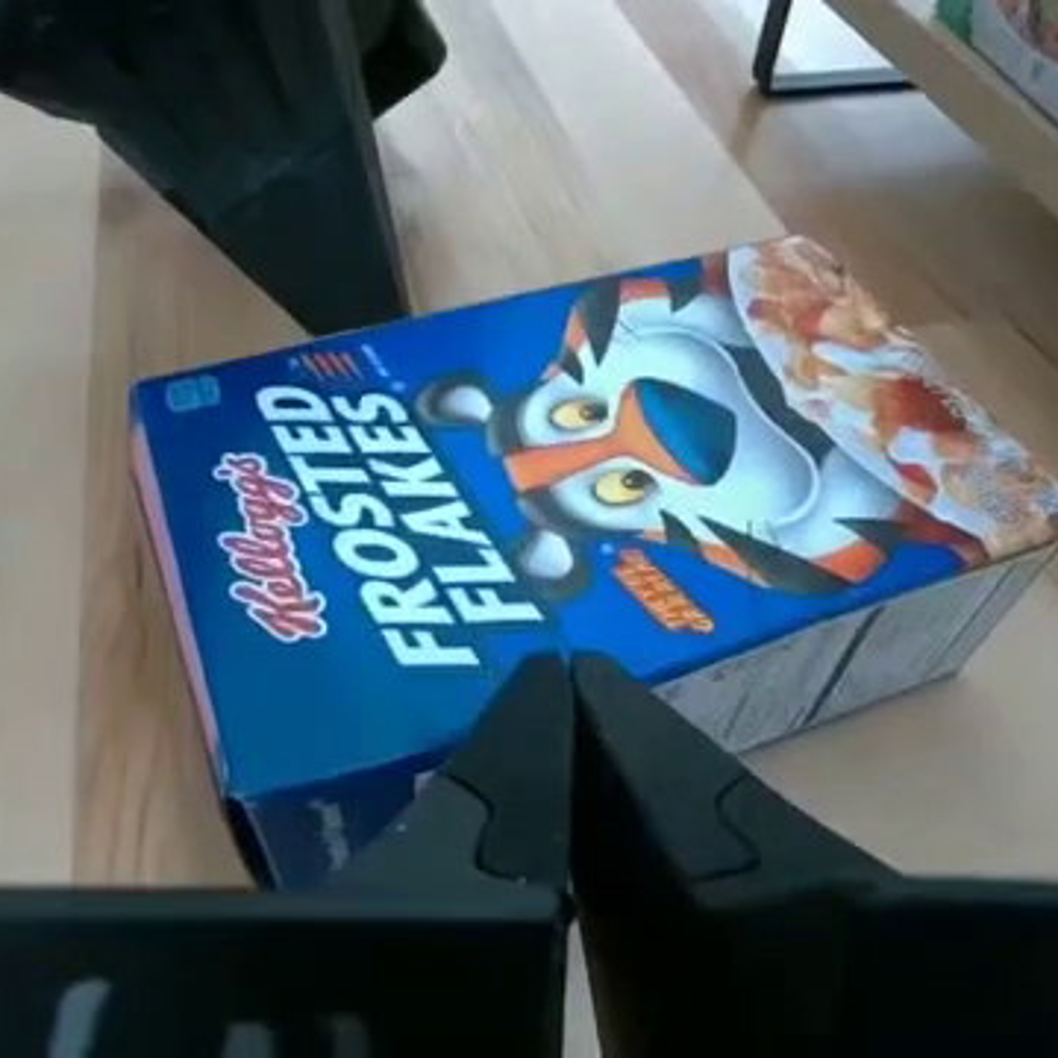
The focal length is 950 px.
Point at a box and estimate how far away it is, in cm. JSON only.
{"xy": [653, 465], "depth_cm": 14.7}
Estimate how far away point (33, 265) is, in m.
0.227
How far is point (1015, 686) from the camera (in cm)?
16.5
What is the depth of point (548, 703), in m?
0.089
